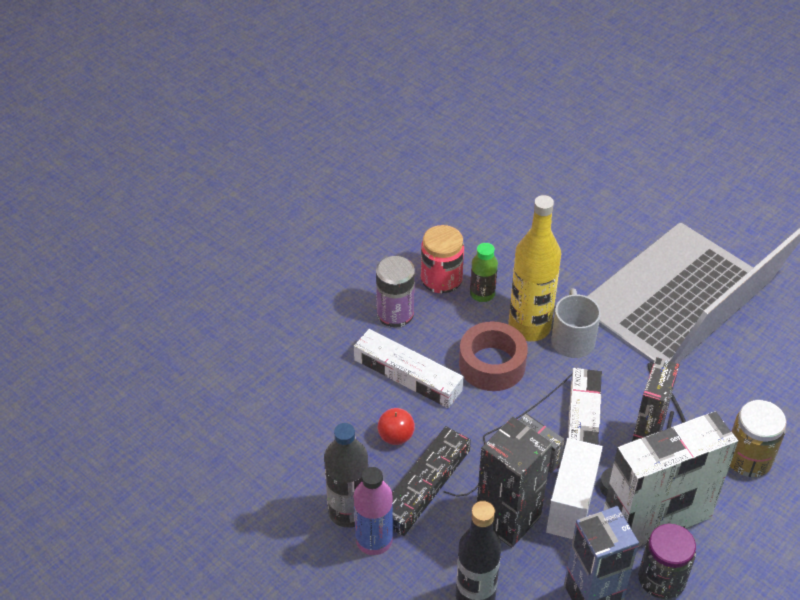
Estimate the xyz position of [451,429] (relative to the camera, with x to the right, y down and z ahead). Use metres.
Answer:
(0.083, 0.210, 2.024)

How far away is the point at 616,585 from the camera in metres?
1.79

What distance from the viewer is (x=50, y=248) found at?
2345mm

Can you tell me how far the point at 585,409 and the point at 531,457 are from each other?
28.6 centimetres

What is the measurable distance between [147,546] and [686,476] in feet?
2.69

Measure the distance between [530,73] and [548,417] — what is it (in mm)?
919

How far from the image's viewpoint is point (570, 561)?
1.81 m

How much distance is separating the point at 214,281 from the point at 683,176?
0.94m

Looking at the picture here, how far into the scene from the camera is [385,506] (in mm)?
1822

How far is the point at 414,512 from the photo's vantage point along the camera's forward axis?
1921mm

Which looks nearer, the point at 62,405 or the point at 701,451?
the point at 701,451

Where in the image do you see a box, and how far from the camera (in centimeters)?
(656, 398), 188.9 centimeters

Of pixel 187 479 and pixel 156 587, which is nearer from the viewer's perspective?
pixel 156 587

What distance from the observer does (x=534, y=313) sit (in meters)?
2.14

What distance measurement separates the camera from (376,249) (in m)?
2.34

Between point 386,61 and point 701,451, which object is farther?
point 386,61

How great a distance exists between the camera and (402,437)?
201.2 centimetres

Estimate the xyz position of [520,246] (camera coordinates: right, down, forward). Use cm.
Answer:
(19.9, -8.8, 206.6)
